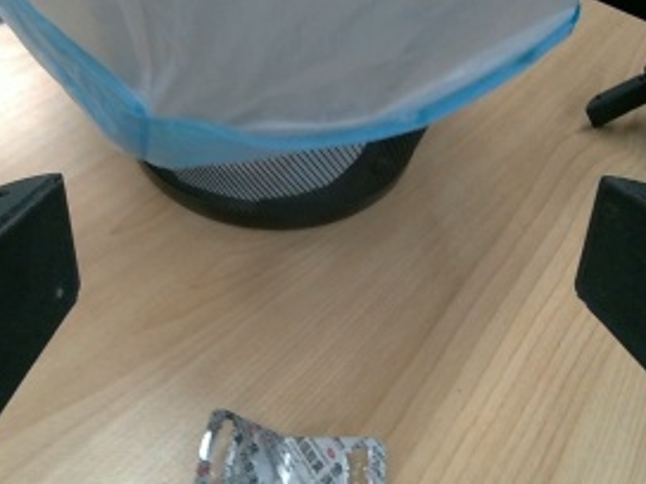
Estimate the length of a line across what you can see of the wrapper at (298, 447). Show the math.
True size ≈ 7.0 cm
Edges: (200, 447), (383, 447)
Apparent size = 383 - 200 = 183 px
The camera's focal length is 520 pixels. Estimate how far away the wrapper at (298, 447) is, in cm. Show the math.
Depth = focal length × true size / apparent size = 520 × 7.0 / 183 = 19.9 cm
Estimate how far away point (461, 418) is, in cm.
23.3
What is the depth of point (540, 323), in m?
0.27
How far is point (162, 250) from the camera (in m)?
0.27
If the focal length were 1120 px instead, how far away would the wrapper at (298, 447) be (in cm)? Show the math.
Depth = focal length × true size / apparent size = 1120 × 7.0 / 183 = 42.8 cm
